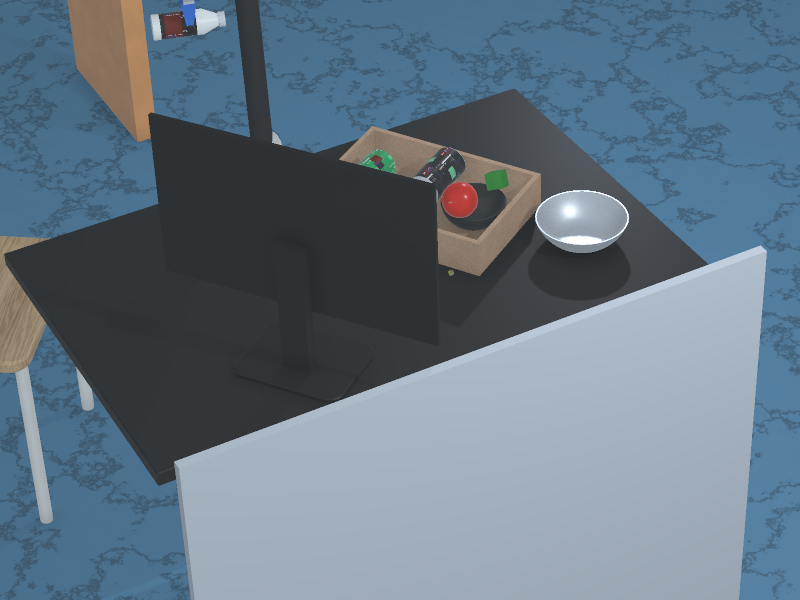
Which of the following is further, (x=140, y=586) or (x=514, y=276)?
(x=140, y=586)

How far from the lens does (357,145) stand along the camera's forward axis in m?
4.656

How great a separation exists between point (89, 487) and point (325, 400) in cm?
118.2

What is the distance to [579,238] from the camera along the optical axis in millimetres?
4504

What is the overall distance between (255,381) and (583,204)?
2.581 feet

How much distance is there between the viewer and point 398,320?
13.316ft

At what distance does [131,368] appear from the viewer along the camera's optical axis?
4239mm

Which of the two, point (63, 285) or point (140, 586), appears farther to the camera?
point (140, 586)

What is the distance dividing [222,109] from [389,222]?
2.494 metres

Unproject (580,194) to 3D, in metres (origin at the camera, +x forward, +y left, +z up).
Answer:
(4.546, -0.352, 0.206)

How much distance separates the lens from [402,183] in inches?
152.44

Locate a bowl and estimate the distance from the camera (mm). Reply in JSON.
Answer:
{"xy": [581, 220], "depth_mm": 4544}

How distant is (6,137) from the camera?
6279 millimetres

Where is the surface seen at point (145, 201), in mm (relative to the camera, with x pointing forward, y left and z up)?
(6021, 657, 254)

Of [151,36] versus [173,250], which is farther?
[151,36]

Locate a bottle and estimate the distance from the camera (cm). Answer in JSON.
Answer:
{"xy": [179, 26], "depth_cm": 459.3}

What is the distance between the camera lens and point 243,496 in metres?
3.933

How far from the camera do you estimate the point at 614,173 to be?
6.054m

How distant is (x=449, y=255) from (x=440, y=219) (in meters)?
0.155
